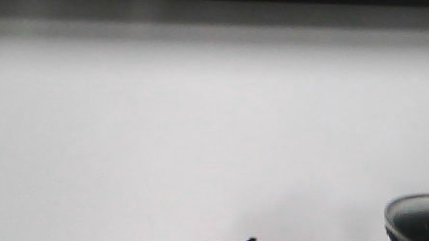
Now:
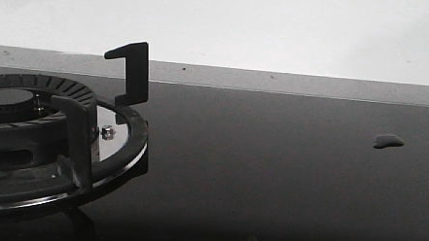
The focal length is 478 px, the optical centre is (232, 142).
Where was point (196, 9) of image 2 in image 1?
[76, 208]
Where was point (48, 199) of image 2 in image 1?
out of view
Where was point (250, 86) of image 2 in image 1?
out of view
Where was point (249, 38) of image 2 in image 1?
[132, 227]
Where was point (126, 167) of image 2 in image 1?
out of view
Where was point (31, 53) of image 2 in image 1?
out of view
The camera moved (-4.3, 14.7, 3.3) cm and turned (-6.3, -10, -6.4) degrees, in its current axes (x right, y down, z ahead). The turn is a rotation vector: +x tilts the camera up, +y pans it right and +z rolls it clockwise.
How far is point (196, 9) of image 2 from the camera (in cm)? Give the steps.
In image 1: (76, 208)
Lens distortion: small
With the camera's turn undone = (76, 208) rotated by (6.3, 10, 6.4) degrees = (162, 141)
Shift in y = 141 - 9 = 132 px
Pixels from centre = 141 - 142 = -1 px
Depth = (focal length × move down - pixels from centre × move ahead) / shift = (478 × 14.7 - (-1) × 3.3) / 132 = (7026.6 - (-3.3)) / 132 = 7029.9 / 132 = 53.3 cm
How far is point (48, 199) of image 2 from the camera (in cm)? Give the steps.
In image 1: out of view, so can't triangulate
Depth ≈ 27.1 cm
